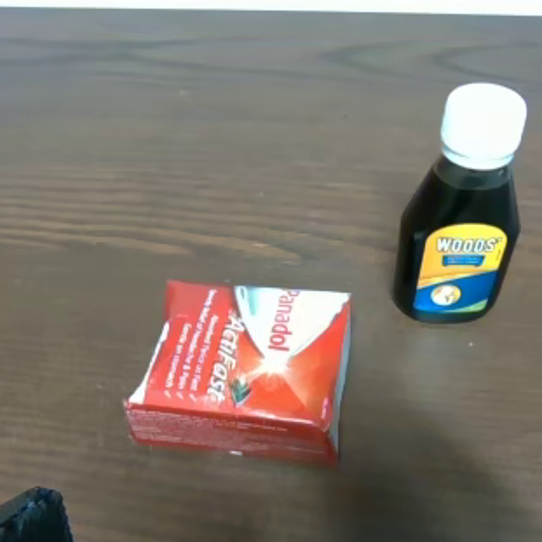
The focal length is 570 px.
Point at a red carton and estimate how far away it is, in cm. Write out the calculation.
Position in the image: (239, 391)
Edges: (151, 359), (344, 379)
Size in the image = sqrt((344 - 151)**2 + (379 - 359)**2) = 194 px
Real size ~ 7.8 cm
Depth = focal length * real size / size in the image = 570 * 7.8 / 194 = 22.9 cm
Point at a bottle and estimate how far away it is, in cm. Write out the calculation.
Position in the image: (460, 223)
Edges: (414, 198), (516, 209)
Size in the image = sqrt((516 - 414)**2 + (209 - 198)**2) = 103 px
Real size ~ 4.3 cm
Depth = focal length * real size / size in the image = 570 * 4.3 / 103 = 23.8 cm
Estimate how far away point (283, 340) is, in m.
0.234
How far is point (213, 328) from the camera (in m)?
0.237
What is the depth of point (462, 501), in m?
0.224
